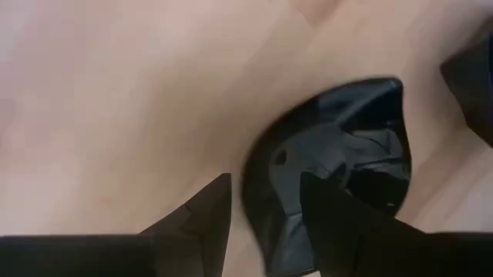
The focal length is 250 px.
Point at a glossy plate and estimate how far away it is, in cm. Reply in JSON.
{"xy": [339, 178], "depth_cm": 11.2}
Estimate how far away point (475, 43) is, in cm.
15.5
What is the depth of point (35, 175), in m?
0.11
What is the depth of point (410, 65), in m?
0.14
